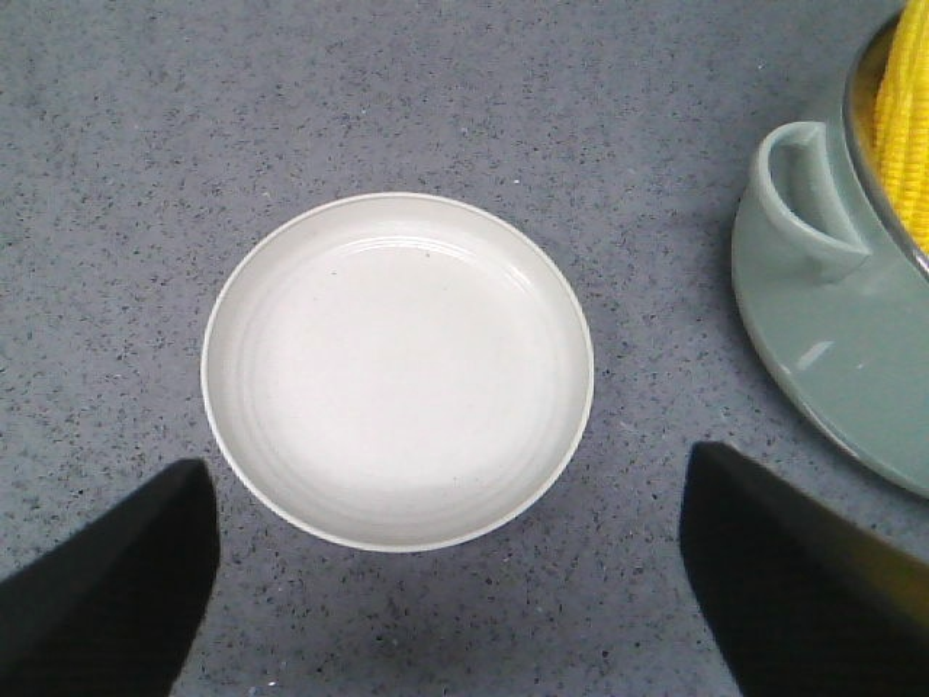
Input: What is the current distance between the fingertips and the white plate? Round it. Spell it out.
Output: Twenty-five centimetres
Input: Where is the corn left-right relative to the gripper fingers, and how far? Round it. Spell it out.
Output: Right: twenty centimetres
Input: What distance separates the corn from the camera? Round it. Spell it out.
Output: Thirty-two centimetres
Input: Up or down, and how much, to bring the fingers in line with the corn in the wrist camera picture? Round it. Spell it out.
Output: Up: four centimetres
